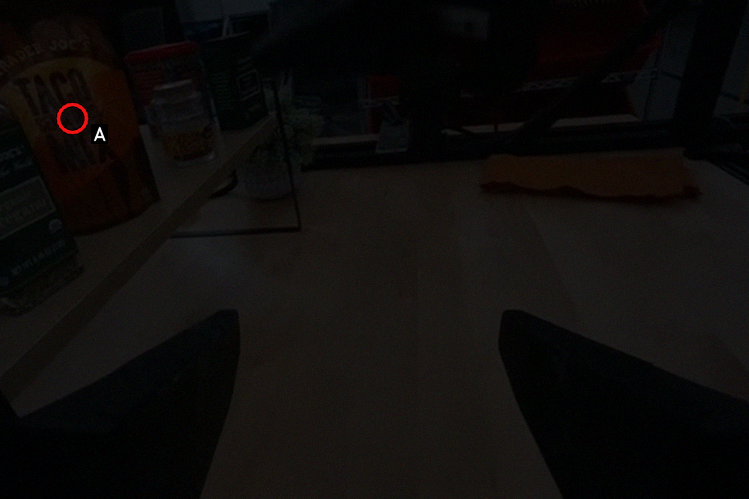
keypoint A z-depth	23.7 cm
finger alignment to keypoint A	14.9 cm left, then 4.2 cm up
